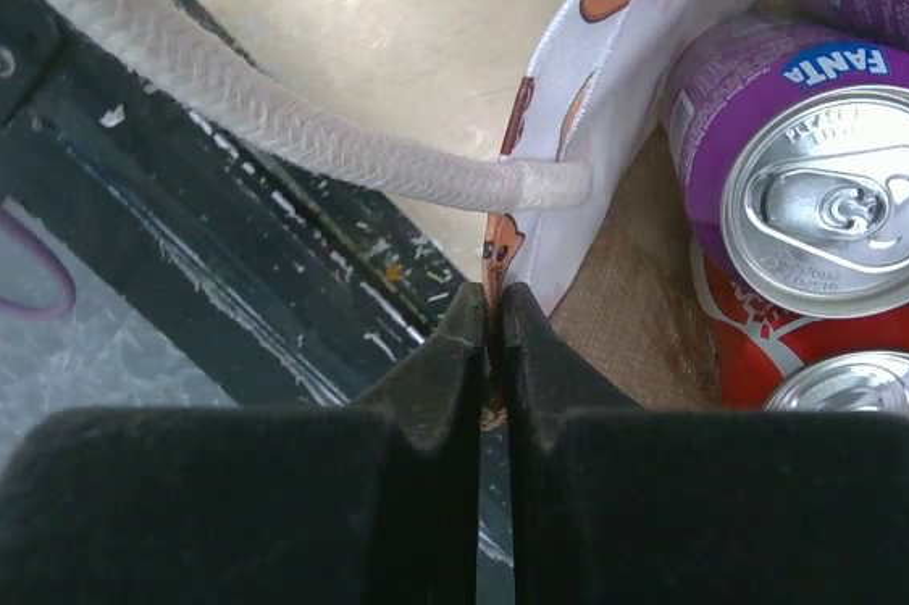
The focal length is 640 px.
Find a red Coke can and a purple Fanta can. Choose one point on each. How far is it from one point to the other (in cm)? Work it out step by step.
Red Coke can: at (764, 342), depth ≈ 17.5 cm
Purple Fanta can: at (832, 165), depth ≈ 13.4 cm
Gap in the image plane ≈ 4.5 cm
Depth gap = 17.5 - 13.4 = 4.1 cm
Straight-line distance = √(gap in the image plane² + depth gap²) = √(4.5² + 4.1²) = 6.1 cm
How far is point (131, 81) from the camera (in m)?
0.282
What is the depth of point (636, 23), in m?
0.134
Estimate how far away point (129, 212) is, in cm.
30.4
